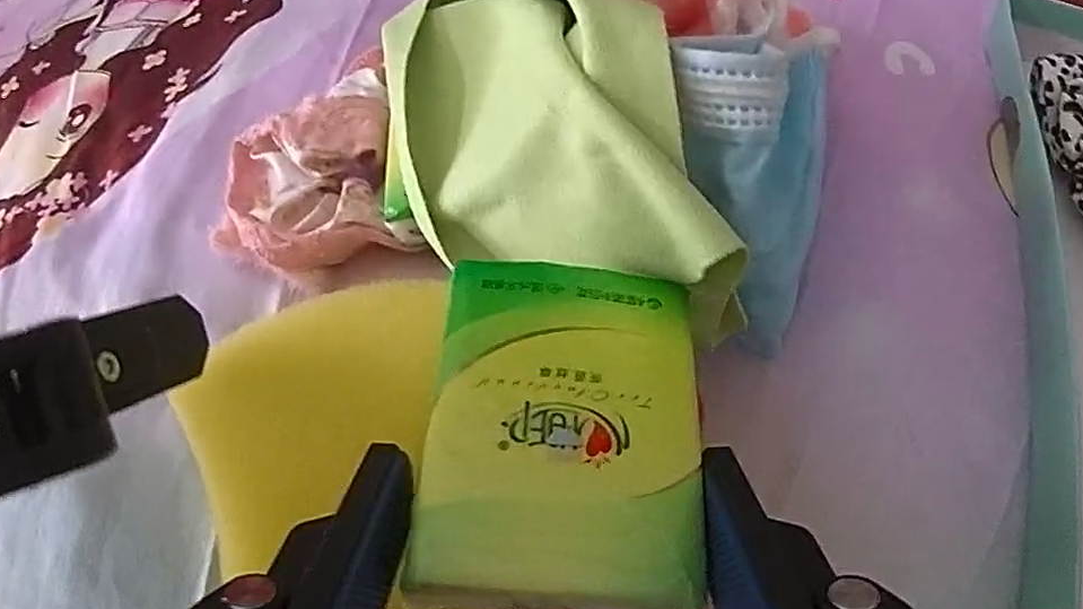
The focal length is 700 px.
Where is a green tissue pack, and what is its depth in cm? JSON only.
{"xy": [559, 468], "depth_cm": 10.5}
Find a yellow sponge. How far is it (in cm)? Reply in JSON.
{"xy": [282, 411], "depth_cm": 13.4}
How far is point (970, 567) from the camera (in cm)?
12.6
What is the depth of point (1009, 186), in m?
0.182
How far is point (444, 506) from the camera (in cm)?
10.1
